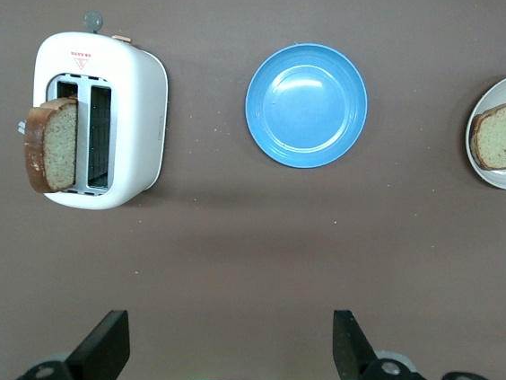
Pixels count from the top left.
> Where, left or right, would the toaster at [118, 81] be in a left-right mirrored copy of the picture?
right
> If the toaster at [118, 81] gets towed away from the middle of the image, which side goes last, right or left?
right
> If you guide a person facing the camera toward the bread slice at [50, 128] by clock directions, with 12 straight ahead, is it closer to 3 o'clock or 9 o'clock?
3 o'clock
